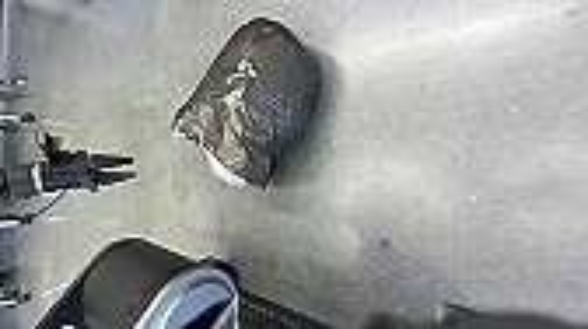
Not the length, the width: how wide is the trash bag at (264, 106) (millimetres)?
232 millimetres
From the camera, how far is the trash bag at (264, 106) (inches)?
24.0 inches
